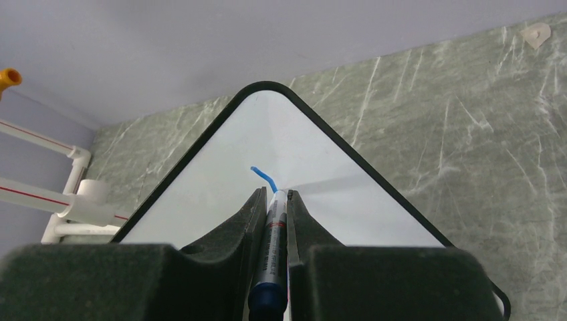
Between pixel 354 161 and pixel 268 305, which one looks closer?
pixel 268 305

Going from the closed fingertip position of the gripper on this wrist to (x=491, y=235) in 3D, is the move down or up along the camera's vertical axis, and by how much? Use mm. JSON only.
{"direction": "down", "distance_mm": 61}

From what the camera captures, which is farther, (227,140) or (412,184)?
(412,184)

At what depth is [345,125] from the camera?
0.435 m

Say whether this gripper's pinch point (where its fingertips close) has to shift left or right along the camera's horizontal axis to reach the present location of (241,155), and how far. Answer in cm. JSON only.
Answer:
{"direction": "left", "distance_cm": 2.6}

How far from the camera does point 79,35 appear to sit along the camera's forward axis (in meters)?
0.493

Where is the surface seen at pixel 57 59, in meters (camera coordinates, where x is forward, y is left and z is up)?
(0.559, 0.452, 0.195)

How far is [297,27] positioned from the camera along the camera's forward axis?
42.8 centimetres

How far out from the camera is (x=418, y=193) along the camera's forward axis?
34.9 cm

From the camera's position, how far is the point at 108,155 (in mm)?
729

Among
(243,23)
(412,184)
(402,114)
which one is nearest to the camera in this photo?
(412,184)

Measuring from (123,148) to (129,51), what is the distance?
0.923 feet

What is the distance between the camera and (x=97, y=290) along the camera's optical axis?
3.1 centimetres

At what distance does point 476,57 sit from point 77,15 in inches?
23.34

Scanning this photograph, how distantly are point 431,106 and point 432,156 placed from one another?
0.072 m

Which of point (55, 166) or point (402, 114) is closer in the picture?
point (402, 114)

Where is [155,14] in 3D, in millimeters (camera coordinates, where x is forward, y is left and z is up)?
(434, 201, 219)

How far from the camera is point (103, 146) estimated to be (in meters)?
0.758

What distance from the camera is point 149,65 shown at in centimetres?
54.5

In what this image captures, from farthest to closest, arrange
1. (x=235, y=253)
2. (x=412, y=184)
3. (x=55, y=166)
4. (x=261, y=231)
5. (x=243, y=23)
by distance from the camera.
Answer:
1. (x=55, y=166)
2. (x=243, y=23)
3. (x=412, y=184)
4. (x=261, y=231)
5. (x=235, y=253)

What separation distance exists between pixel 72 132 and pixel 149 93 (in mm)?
322

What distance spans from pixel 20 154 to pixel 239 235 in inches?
34.22

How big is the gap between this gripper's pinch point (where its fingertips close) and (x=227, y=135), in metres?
0.064

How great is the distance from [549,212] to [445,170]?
0.331 feet

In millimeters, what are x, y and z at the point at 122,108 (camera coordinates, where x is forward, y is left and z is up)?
(701, 404, 124)

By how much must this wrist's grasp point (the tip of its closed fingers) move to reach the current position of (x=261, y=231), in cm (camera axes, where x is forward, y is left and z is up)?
(-3.7, 0.5, -0.9)

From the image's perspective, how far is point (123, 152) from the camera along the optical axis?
70.1cm
